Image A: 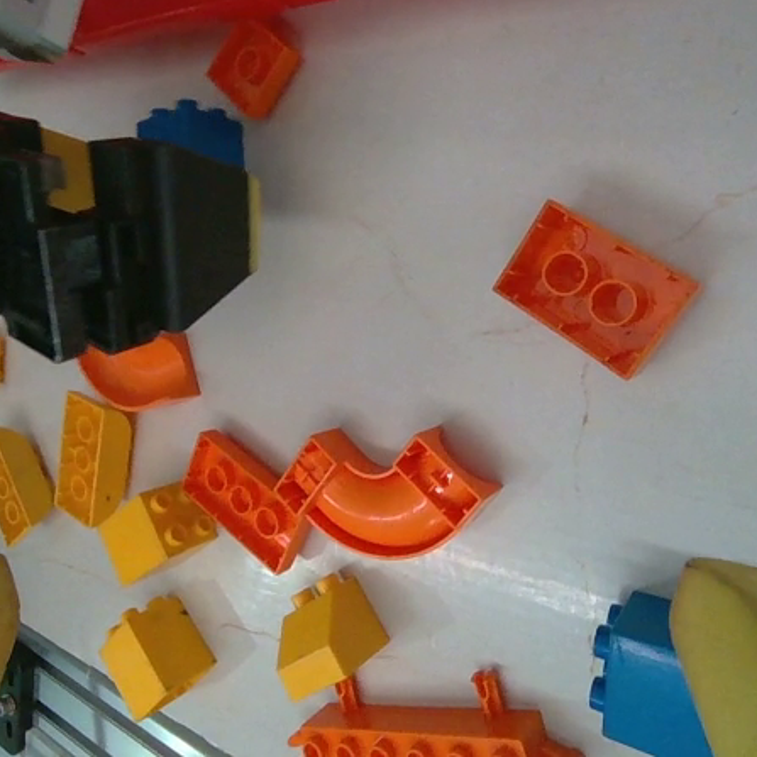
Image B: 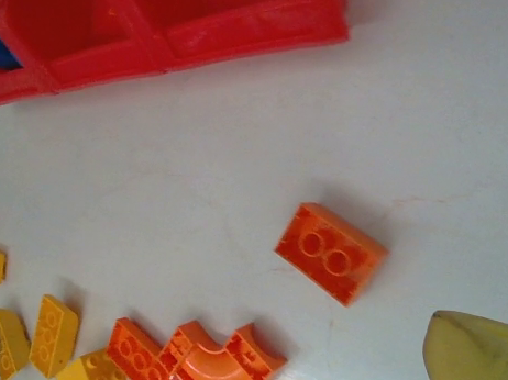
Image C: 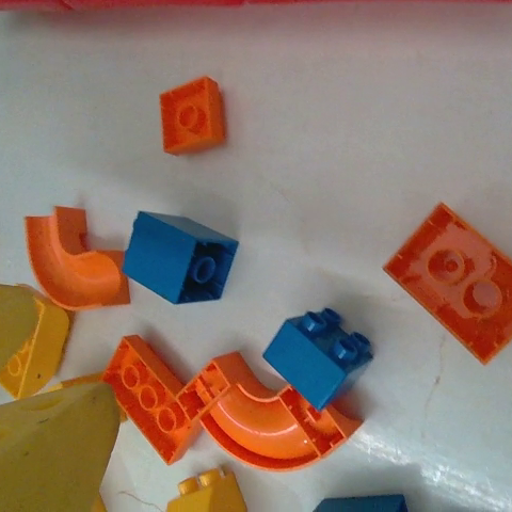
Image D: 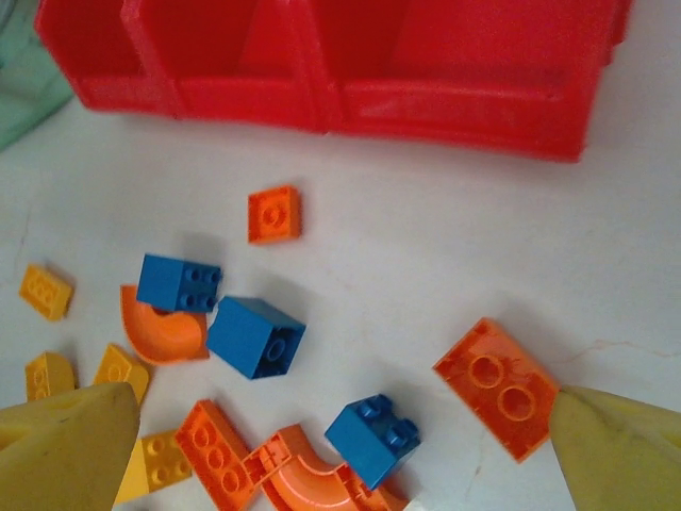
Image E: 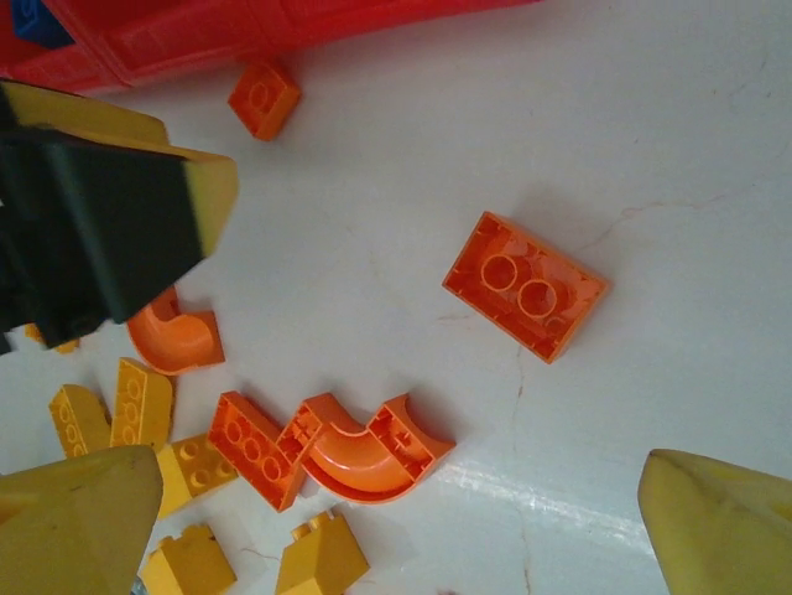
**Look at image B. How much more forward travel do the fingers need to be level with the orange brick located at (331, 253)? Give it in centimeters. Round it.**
11 cm

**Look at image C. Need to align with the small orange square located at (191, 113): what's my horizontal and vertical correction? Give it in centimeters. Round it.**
Left: 7 cm, up: 4 cm

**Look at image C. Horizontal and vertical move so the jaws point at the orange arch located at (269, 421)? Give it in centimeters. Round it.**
Left: 2 cm, down: 8 cm

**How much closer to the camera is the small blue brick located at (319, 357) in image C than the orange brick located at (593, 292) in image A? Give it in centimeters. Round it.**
4 cm

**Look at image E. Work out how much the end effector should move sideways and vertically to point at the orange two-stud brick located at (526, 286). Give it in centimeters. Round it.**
Right: 4 cm, up: 0 cm

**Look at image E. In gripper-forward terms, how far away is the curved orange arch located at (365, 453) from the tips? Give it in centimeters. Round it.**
9 cm

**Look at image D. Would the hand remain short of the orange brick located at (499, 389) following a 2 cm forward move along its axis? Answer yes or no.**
Yes

